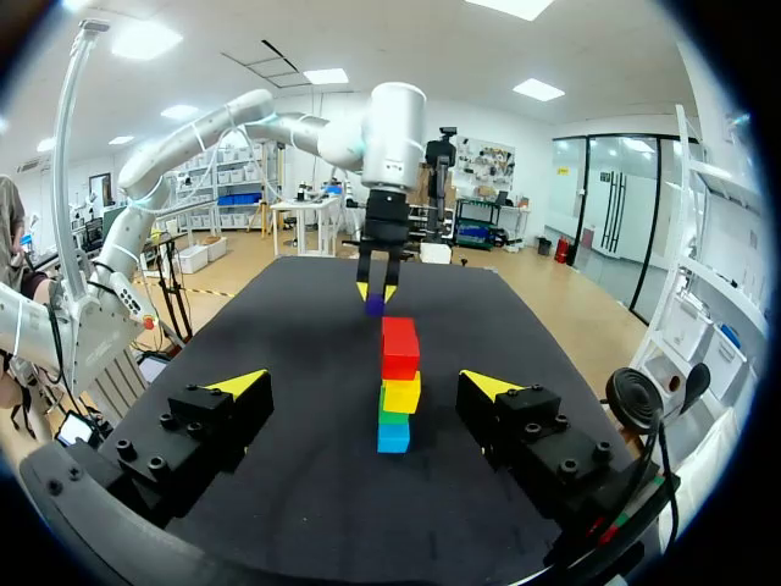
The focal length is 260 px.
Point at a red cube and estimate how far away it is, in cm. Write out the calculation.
Pixel: (399, 336)
Opposite edges: (382, 348), (419, 348)
Size in the image = 419 - 382 = 37 px
Physical size ~ 3.1 cm
Distance = focal length * physical size / size in the image = 260 * 3.1 / 37 = 21.8 cm
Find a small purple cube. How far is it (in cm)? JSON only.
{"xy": [375, 304], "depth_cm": 46.3}
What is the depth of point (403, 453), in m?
0.23
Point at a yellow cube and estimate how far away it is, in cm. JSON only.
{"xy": [403, 393], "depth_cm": 20.8}
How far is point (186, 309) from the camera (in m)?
1.79
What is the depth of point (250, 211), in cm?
422.2
